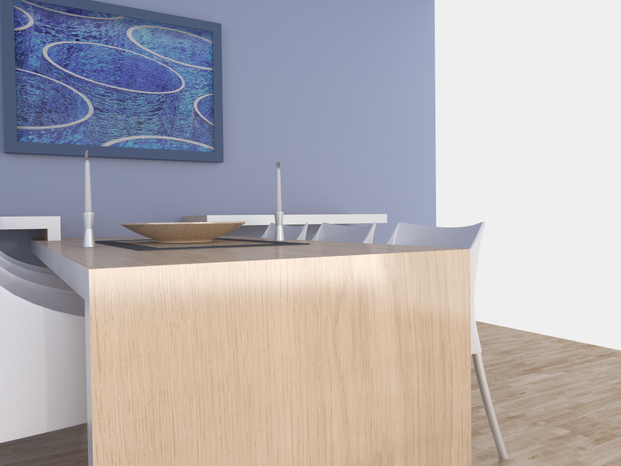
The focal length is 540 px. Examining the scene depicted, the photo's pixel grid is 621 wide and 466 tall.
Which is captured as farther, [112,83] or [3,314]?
[112,83]

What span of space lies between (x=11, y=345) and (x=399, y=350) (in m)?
0.89

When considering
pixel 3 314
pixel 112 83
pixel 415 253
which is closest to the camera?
pixel 3 314

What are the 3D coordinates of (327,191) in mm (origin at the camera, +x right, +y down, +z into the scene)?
(125, -311, 4021)

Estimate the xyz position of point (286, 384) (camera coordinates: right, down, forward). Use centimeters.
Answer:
(-5, 35, 123)

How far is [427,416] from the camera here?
1.45 m

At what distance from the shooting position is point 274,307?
3.97 feet

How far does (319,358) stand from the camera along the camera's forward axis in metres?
1.27

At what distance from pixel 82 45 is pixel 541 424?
9.98 feet

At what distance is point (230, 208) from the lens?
11.9 ft

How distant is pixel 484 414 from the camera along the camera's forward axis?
2.21 metres

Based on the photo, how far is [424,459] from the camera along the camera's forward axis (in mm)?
1441

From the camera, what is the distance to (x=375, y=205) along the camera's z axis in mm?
4245

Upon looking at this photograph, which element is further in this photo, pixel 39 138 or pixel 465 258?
pixel 39 138

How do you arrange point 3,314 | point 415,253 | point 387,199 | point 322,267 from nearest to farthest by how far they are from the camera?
point 3,314 < point 322,267 < point 415,253 < point 387,199

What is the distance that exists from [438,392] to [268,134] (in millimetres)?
2652

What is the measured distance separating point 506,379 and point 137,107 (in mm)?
2579

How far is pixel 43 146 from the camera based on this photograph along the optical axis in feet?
9.86

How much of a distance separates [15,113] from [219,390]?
248cm

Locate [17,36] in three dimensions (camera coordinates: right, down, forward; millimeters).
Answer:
(-1600, -1071, 2935)

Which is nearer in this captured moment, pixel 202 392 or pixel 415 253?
pixel 202 392

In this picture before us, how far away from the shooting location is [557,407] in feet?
7.46

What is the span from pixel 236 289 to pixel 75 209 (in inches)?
92.6
